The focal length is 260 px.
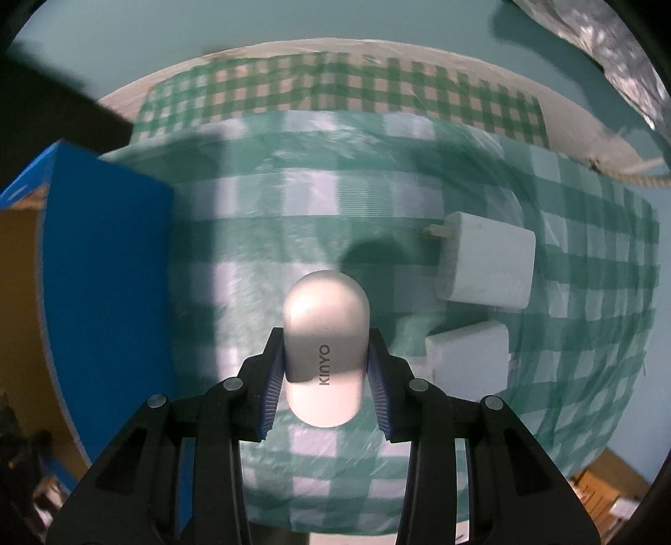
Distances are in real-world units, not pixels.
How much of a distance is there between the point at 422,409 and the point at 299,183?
14.5 cm

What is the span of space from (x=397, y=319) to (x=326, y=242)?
67mm

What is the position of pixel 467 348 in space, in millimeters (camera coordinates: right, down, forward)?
(84, 45, 130)

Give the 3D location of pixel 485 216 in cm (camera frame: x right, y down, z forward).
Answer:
(11.0, -3.8, 15.1)

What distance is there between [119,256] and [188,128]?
0.117 meters

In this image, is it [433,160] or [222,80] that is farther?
[222,80]

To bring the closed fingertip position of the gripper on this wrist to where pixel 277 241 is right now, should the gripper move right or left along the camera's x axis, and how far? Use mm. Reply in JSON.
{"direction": "left", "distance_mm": 31}

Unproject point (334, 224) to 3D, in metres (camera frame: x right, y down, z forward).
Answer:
(0.006, -0.030, 0.160)

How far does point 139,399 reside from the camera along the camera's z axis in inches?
5.00

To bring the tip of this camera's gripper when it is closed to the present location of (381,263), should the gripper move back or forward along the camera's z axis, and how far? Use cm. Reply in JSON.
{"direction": "forward", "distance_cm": 3.0}

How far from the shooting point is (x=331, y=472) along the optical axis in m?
0.167

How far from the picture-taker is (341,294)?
0.104 metres

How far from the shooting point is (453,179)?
5.97 inches

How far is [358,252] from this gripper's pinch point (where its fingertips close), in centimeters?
6.1

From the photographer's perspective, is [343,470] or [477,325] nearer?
[477,325]

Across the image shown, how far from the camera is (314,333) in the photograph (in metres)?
0.105

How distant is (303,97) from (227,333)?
20.85 inches

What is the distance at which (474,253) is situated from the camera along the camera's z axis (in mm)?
125

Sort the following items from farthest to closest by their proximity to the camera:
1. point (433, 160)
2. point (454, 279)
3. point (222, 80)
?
point (222, 80) → point (433, 160) → point (454, 279)

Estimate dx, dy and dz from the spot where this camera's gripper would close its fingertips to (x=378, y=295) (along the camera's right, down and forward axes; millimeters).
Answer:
(32, -22, 30)

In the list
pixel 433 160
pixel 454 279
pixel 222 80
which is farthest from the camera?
pixel 222 80

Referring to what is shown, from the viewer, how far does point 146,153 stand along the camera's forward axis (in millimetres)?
170

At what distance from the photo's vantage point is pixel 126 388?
0.381ft

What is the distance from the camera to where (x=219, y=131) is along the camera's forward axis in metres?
0.164

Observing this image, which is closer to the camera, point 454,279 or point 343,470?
point 454,279

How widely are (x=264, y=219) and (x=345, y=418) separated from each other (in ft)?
0.421

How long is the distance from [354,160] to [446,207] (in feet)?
0.223
